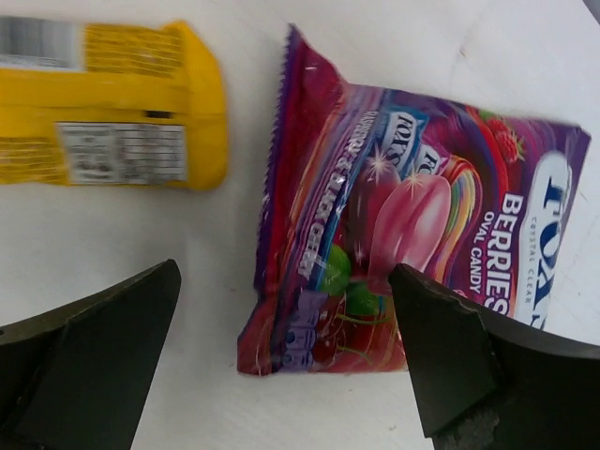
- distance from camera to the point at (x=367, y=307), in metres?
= 0.135
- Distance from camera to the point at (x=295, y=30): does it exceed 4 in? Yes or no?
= Yes.
